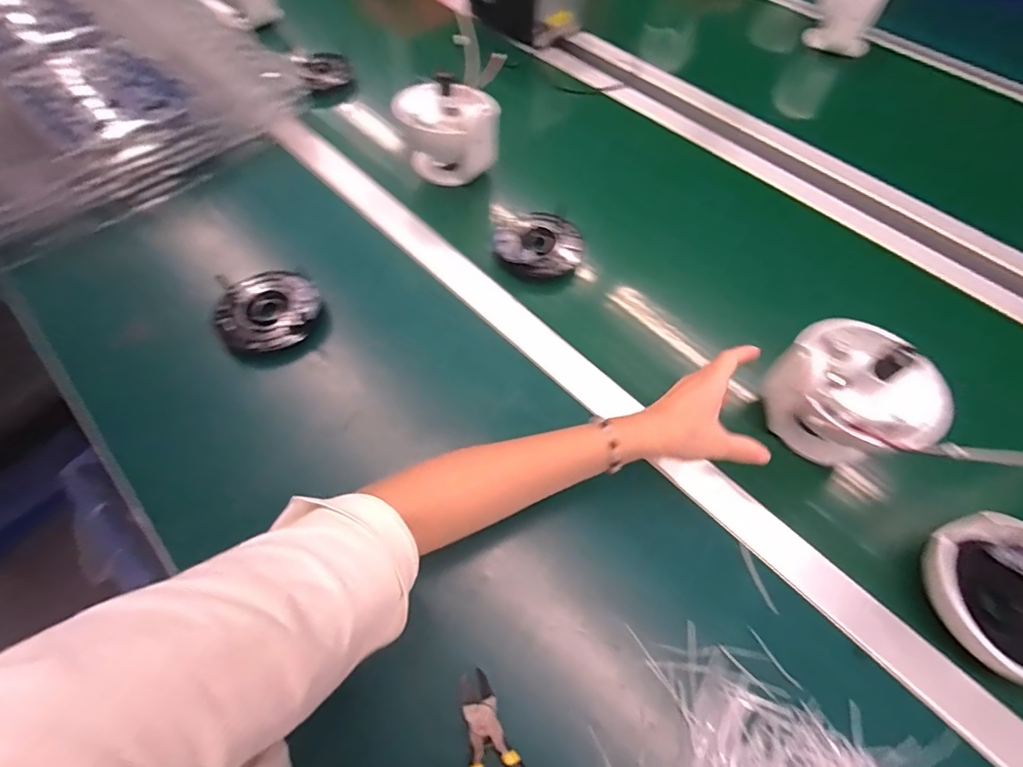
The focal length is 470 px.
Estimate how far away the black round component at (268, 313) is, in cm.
48.8
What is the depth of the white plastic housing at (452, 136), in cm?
59.6
